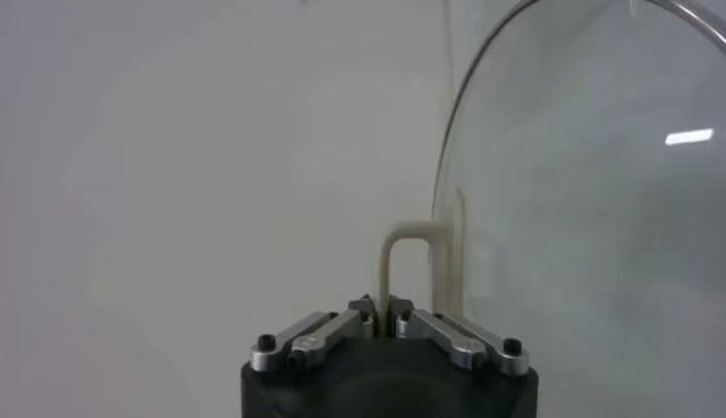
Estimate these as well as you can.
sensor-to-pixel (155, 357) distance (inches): 24.4
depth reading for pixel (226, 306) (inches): 24.0
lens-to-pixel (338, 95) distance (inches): 22.9
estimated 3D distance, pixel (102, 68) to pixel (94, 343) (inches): 17.9
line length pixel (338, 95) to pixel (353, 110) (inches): 1.3
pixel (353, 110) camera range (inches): 22.9
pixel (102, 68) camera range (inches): 23.6
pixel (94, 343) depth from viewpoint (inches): 24.5
